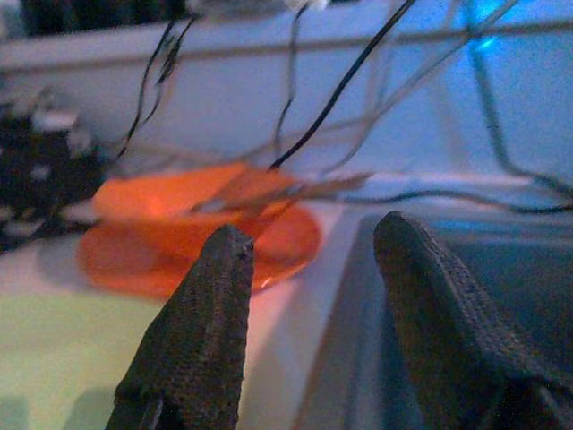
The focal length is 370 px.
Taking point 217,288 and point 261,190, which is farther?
point 261,190

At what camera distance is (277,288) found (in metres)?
0.29

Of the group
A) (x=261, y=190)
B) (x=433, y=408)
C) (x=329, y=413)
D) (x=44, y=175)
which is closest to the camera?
(x=433, y=408)

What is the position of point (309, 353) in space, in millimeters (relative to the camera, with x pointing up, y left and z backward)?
(-81, -11, -216)

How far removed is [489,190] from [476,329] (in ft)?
1.41

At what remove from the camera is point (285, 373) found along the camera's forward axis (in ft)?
0.66

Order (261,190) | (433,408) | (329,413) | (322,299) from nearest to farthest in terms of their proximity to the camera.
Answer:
(433,408) < (329,413) < (322,299) < (261,190)

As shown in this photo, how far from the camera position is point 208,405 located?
6.0 cm

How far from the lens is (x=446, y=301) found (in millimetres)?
67

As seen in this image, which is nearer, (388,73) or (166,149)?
(388,73)

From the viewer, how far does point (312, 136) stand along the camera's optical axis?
18.79 inches

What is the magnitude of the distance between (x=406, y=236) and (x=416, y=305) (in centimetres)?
1.9

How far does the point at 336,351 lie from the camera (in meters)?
0.22

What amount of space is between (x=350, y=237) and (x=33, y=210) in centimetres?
39.7

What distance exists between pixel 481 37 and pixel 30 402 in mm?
481

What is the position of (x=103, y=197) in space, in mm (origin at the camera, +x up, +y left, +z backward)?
(18, 170, -330)

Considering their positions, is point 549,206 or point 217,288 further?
point 549,206

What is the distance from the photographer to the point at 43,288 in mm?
287

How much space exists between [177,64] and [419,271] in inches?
19.72

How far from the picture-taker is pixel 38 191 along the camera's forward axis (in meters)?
0.49

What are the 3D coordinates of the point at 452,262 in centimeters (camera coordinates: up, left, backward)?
(-0.9, -3.4, -7.6)

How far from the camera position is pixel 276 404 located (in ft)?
0.59

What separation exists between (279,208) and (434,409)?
0.23 meters
